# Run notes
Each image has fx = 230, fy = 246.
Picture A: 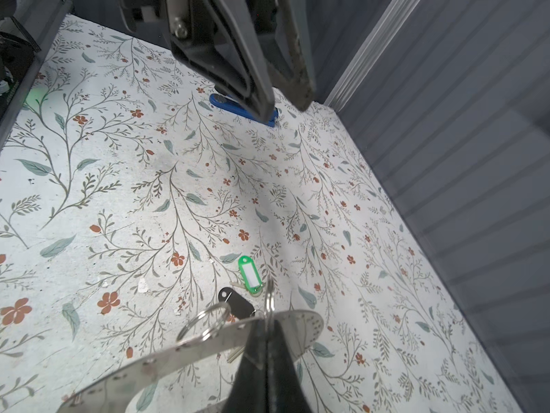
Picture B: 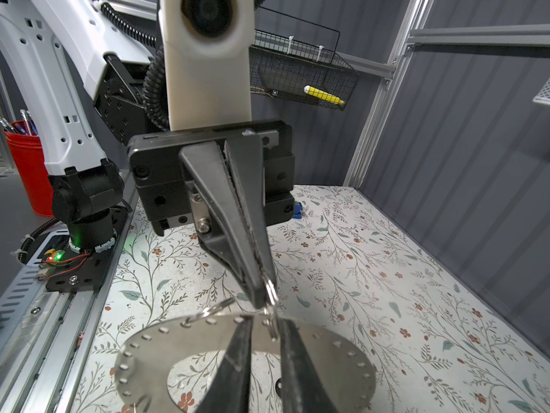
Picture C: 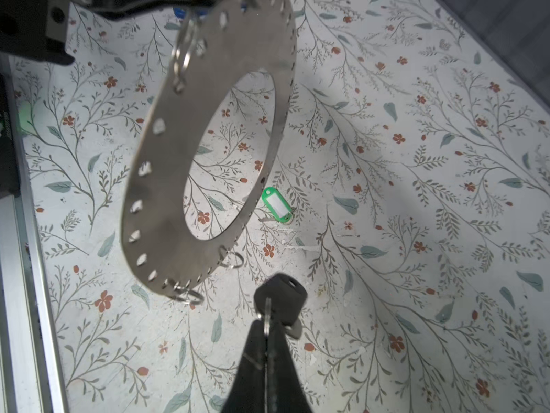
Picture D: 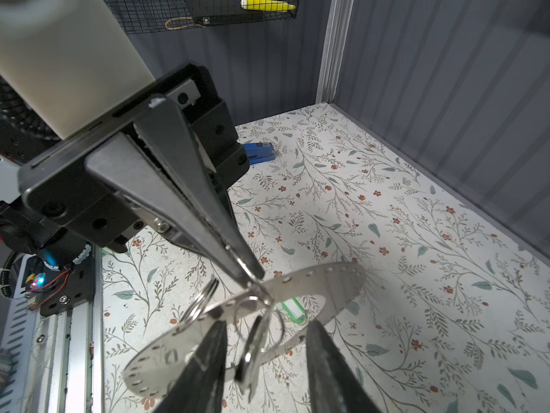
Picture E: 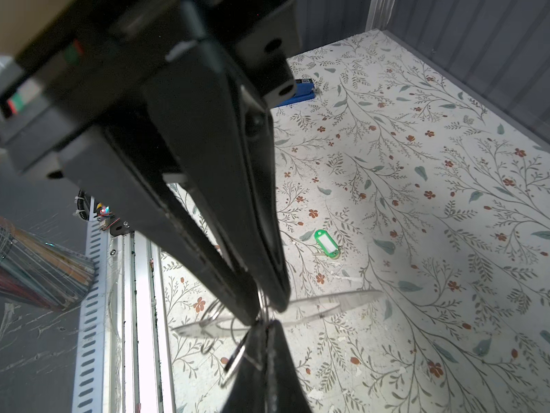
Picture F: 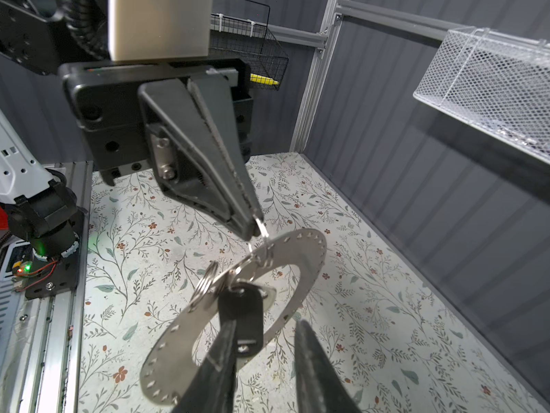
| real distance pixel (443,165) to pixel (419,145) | 74 mm |
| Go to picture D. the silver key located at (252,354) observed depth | 85 mm |
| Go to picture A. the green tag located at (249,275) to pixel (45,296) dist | 197 mm |
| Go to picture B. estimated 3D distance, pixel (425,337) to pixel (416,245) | 283 mm |
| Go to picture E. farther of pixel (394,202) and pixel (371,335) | pixel (394,202) |
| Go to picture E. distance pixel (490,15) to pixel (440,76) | 116 mm |
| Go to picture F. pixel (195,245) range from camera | 532 mm |
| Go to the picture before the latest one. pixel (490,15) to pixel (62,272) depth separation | 144 mm |
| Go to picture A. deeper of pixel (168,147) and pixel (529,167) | pixel (529,167) |
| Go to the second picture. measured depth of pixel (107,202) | 357 mm |
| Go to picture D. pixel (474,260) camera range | 428 mm |
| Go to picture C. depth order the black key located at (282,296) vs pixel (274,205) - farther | pixel (274,205) |
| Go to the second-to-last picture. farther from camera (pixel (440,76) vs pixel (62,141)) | pixel (440,76) |
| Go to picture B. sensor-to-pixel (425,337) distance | 406 mm |
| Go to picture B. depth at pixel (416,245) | 636 mm |
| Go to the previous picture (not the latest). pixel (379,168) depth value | 441 mm |
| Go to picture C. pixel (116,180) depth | 287 mm |
